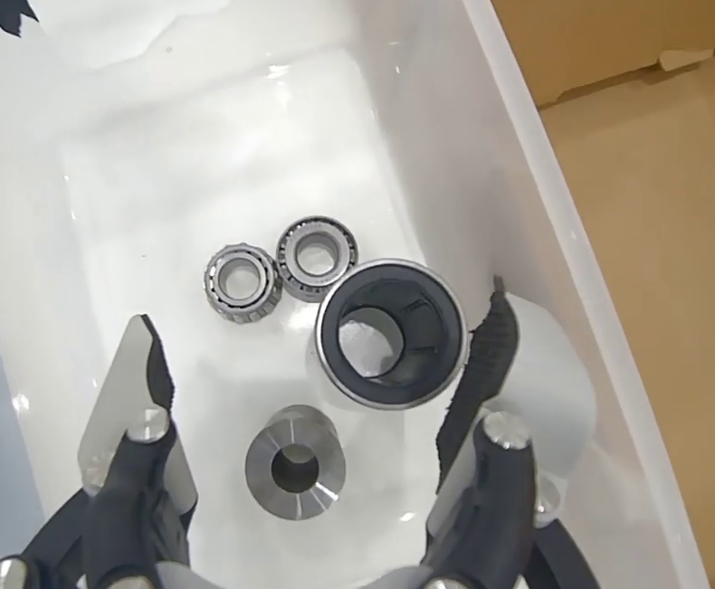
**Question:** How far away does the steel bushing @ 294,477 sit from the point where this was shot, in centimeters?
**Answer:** Estimated at 15.9 cm.

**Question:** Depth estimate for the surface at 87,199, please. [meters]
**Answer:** Close to 0.216 m.

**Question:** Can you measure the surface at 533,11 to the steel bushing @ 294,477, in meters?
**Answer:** They're about 0.214 m apart.

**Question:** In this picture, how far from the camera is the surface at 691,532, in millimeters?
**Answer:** 120 mm, roughly.

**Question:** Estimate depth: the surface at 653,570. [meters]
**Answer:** The surface at 653,570 sits about 0.126 m away.

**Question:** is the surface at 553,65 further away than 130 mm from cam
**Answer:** Yes

